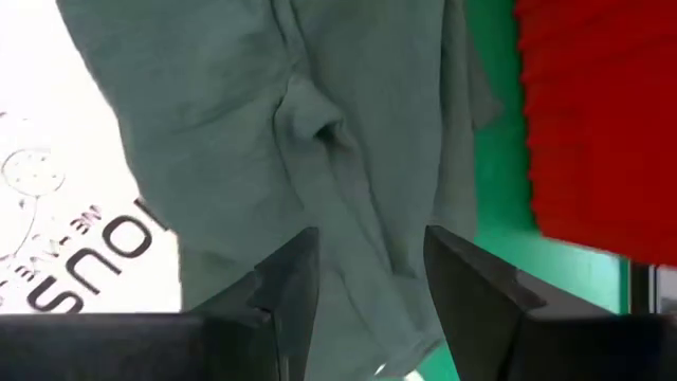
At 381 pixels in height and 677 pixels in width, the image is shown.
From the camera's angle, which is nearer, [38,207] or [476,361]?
[476,361]

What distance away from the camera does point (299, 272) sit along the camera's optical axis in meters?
0.074

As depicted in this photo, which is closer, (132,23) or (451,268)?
(451,268)

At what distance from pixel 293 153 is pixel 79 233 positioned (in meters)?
0.153

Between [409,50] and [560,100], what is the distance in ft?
0.490

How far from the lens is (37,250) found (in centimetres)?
22.1

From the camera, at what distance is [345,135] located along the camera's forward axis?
245 millimetres

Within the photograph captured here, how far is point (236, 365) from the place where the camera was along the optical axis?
0.040m

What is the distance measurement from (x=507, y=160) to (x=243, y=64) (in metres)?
0.264

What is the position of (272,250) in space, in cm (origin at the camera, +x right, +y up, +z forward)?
(-4.8, -4.2, 24.8)

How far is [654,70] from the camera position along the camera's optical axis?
22.3cm

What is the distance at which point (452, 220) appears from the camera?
1.008 ft

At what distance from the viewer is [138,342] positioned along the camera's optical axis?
34 millimetres

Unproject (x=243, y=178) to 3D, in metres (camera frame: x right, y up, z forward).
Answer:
(-0.065, 0.009, 0.232)

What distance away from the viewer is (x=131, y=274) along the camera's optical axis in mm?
239

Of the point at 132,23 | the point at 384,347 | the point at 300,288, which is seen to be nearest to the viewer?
the point at 300,288

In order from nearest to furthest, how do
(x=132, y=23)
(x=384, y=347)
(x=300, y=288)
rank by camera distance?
(x=300, y=288)
(x=132, y=23)
(x=384, y=347)

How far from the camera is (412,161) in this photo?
27.0 centimetres

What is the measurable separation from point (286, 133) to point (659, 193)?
25.7cm

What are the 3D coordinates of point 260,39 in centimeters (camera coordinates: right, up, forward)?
(-4.9, 9.6, 21.5)

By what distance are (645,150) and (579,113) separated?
2.31 inches

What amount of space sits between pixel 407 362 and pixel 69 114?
326 mm

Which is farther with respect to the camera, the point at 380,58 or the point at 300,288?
the point at 380,58
